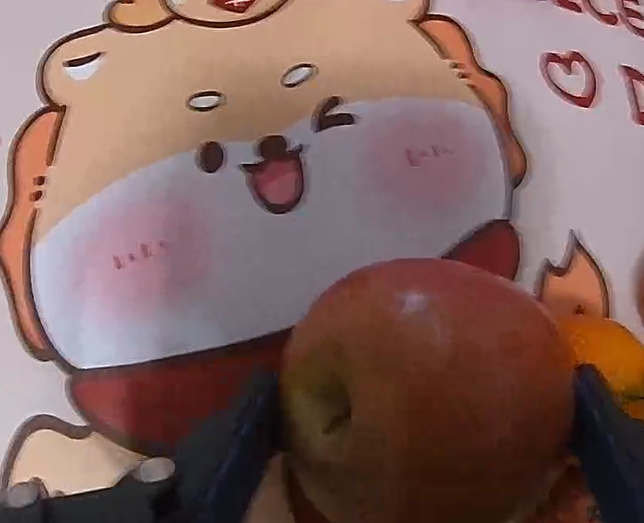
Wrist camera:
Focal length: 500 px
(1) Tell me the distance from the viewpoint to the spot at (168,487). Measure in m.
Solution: approx. 0.075 m
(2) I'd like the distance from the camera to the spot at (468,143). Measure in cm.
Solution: approx. 16.1 cm
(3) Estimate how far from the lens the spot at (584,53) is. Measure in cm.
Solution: approx. 18.2 cm
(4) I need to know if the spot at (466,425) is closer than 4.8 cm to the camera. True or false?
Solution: false
